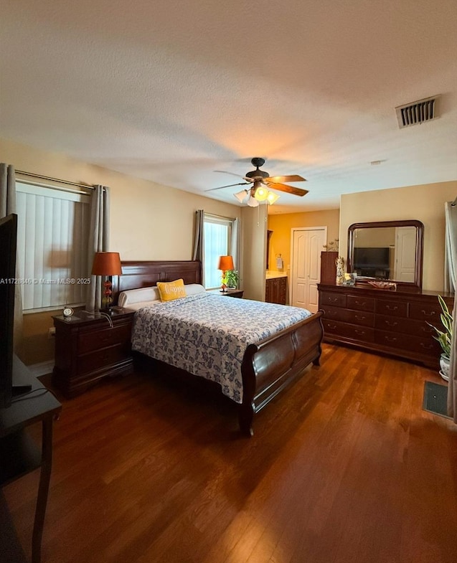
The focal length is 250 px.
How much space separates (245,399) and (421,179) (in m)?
3.84

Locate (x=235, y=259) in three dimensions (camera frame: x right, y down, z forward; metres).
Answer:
(0.15, -0.48, 5.43)

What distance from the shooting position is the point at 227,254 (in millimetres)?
5445

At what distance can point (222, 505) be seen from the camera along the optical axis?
1.46 metres

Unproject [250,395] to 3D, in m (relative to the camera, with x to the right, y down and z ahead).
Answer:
(0.17, 0.91, 2.03)

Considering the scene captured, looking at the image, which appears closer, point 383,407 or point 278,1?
point 278,1

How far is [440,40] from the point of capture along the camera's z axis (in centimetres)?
134

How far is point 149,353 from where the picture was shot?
9.42 feet

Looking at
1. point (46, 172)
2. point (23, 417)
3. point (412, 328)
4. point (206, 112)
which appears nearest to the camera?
point (23, 417)

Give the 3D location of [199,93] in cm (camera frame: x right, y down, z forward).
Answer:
(-21, -135, 181)

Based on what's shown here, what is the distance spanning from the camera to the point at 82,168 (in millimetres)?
3165

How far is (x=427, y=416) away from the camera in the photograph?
2.31m

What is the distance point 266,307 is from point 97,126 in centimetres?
264

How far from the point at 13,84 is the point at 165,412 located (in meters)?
2.80

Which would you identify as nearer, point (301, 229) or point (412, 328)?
point (412, 328)

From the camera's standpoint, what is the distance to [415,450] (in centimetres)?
191

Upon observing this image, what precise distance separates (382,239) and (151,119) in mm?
3760

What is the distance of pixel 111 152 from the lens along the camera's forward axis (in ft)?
9.44

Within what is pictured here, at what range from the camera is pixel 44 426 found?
1094 millimetres

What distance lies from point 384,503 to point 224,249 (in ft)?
14.8

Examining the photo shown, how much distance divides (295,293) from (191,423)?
16.0ft

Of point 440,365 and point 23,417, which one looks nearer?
point 23,417

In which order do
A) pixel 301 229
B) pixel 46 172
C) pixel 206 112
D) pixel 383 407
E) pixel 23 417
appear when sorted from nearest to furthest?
pixel 23 417 < pixel 206 112 < pixel 383 407 < pixel 46 172 < pixel 301 229
